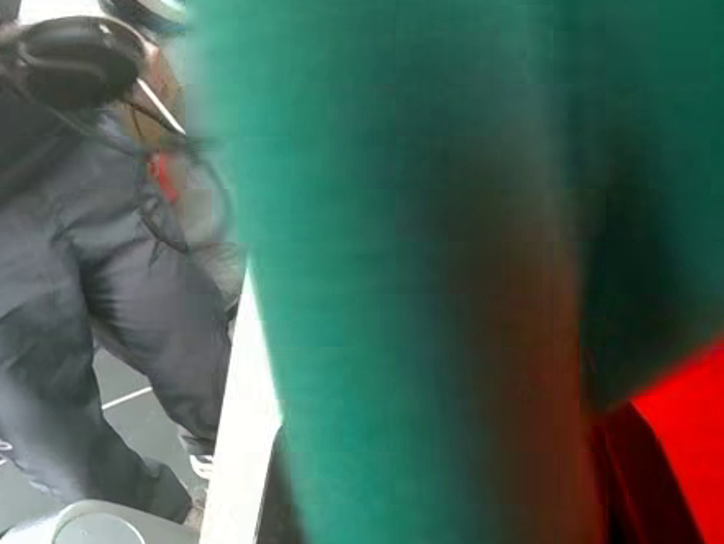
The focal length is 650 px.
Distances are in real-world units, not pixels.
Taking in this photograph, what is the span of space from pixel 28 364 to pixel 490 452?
757 millimetres

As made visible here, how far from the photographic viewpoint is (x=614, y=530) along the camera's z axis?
0.202 feet

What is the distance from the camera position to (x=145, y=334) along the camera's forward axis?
0.819 meters

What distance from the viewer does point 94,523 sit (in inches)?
13.50

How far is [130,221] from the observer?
0.750 metres

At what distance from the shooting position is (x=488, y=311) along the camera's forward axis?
0.053 m

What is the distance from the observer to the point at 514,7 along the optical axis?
51 mm

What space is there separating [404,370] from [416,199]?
14mm

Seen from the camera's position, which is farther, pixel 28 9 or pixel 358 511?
pixel 28 9

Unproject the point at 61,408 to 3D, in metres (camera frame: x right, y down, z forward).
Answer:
(-0.346, 0.157, 0.757)

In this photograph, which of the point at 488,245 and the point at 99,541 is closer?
the point at 488,245

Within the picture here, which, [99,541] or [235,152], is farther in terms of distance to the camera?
[99,541]

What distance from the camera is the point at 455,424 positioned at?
5.4 cm

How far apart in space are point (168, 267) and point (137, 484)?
0.313m

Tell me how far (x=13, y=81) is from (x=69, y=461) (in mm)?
598

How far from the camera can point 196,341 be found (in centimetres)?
85.2

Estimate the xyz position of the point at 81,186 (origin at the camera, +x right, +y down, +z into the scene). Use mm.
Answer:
(-301, -92, 704)

